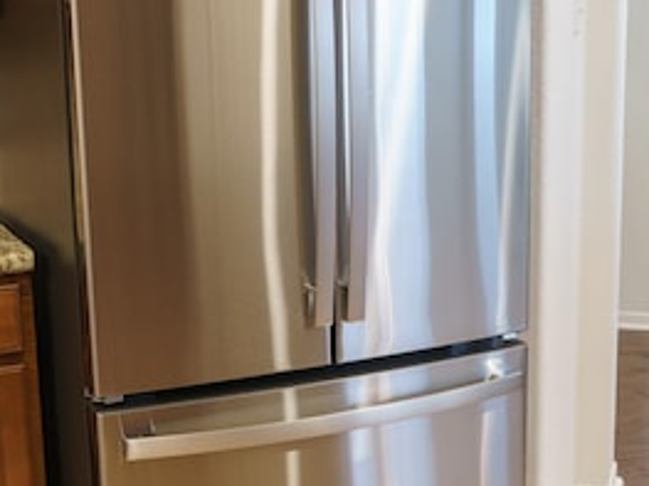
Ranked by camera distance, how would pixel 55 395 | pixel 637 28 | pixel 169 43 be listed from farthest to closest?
pixel 637 28 → pixel 55 395 → pixel 169 43

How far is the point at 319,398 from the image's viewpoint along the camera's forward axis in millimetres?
2156

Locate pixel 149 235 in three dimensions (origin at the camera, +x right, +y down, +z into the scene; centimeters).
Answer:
(-30, -1, 199)

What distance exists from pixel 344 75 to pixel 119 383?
65 cm

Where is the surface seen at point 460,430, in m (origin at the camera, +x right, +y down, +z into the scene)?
(0.26, 0.37, 2.32)

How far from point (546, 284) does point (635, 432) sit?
141cm

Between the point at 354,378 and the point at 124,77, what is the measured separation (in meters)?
0.70

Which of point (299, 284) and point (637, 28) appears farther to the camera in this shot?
point (637, 28)

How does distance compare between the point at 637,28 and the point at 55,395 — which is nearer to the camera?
the point at 55,395

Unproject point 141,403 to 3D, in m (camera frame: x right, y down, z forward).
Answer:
(-0.32, 0.28, 2.06)

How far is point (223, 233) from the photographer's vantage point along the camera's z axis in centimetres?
202

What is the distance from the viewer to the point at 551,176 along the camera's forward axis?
2.59 metres

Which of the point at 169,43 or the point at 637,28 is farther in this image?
the point at 637,28

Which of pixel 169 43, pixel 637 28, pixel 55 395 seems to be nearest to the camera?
pixel 169 43

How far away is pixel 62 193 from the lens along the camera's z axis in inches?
81.7

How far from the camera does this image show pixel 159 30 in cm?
193

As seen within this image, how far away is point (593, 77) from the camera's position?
3043mm

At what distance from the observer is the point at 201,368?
2.06m

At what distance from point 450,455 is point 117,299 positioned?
2.47 ft

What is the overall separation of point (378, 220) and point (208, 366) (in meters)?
0.40

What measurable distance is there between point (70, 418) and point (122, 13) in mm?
783

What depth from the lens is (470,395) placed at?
2300 mm

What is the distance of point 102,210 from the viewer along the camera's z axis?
1.95m
